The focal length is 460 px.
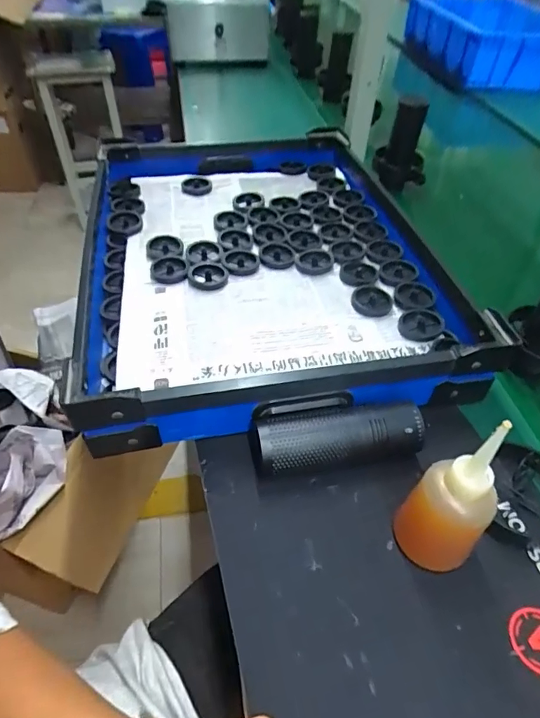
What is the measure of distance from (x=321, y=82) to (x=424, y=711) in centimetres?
161.5

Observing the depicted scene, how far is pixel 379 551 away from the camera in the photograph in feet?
1.352

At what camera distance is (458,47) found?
1.480 metres

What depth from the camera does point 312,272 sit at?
2.205 ft

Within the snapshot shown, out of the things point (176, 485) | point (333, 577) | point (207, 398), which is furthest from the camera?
point (176, 485)

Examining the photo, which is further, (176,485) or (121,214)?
(176,485)

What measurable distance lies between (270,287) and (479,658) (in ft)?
1.542

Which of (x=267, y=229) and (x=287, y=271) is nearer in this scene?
(x=287, y=271)

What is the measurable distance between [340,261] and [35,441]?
0.633m

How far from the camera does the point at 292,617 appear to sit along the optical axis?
14.61 inches

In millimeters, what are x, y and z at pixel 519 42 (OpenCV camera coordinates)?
(750, -953, 1385)

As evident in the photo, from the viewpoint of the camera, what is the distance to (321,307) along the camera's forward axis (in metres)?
0.606

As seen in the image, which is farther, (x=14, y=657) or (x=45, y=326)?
(x=45, y=326)

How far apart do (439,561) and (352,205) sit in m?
0.598

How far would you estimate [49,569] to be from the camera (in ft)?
2.690

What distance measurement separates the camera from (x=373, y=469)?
0.468m

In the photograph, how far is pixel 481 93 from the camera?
152.2 cm

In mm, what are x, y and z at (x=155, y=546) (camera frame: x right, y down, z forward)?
(-311, 512, 1247)

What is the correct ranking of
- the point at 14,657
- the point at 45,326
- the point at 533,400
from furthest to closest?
the point at 45,326 → the point at 533,400 → the point at 14,657

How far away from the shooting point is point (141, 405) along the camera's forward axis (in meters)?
0.423

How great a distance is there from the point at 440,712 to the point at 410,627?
2.19 inches

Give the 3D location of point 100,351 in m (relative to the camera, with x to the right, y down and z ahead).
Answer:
(-0.213, -0.010, 0.574)

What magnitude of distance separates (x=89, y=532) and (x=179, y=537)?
0.421 metres
